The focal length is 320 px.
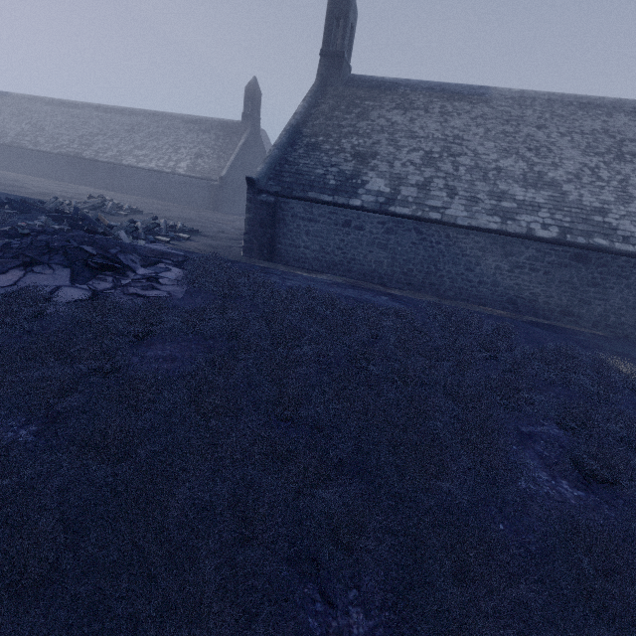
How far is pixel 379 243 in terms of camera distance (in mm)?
12758

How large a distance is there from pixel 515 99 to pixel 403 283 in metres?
10.7

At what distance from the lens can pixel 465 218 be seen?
38.3 feet

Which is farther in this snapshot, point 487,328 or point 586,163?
point 586,163

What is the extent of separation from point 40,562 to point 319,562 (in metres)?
2.13

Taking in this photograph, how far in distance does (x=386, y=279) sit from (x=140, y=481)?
11.6 metres

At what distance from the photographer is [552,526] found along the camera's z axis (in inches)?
140

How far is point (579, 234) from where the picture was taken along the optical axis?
1101 cm

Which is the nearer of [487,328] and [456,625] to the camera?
[456,625]

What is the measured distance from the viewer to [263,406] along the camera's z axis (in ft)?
14.6

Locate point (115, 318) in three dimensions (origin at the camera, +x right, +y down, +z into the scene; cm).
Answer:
(-397, 1, 625)

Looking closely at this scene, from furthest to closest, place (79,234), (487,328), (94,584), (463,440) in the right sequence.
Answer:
(79,234), (487,328), (463,440), (94,584)

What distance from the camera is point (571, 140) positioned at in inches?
523

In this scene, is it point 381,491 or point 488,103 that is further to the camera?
point 488,103

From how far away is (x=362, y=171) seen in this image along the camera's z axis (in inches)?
521

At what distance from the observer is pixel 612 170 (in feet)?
40.3

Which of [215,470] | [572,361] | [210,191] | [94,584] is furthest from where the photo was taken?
[210,191]

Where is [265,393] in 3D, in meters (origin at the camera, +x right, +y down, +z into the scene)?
(-0.73, 1.05, 4.45)

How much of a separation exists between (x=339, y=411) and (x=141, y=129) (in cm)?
4266

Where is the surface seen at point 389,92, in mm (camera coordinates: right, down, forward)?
(3512, -11126, 15719)

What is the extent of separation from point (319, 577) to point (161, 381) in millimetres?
2886

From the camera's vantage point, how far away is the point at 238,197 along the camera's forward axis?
3356 cm

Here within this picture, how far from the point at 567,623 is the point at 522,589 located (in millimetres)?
287
